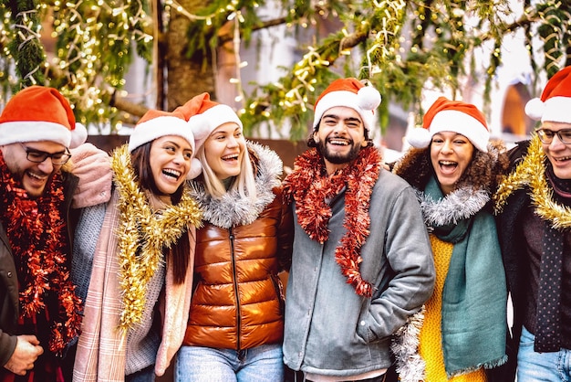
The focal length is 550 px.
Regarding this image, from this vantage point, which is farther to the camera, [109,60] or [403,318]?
[109,60]

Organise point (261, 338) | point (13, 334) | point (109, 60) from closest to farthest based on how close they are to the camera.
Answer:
point (13, 334) < point (261, 338) < point (109, 60)

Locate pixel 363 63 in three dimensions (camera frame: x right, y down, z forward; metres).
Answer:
(0.47, -0.77, 3.29)

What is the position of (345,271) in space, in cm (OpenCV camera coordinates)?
(27, 36, 246)

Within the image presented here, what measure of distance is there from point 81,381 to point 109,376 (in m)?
0.12

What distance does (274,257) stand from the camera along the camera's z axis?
8.94 feet

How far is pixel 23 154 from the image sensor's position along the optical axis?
2186mm

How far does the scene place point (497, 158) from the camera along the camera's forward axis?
2.64 metres

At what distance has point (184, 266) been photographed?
2.54 meters

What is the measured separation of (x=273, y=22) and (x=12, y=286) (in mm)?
3632

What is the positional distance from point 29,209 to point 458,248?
6.16 ft

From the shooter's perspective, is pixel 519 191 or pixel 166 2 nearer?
pixel 519 191

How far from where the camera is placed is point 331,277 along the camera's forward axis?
2539 mm

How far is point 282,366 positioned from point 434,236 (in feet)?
3.19

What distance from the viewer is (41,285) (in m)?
2.21

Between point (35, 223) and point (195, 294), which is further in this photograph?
point (195, 294)

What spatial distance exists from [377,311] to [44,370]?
1.48 meters

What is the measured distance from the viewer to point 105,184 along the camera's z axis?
244 centimetres

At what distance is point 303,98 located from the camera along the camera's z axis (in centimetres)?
448

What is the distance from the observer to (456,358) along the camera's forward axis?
8.18 feet

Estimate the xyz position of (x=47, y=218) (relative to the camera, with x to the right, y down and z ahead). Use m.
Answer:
(-0.99, 0.12, 2.27)

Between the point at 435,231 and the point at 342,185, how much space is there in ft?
1.62

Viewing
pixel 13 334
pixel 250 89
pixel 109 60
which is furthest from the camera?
pixel 250 89
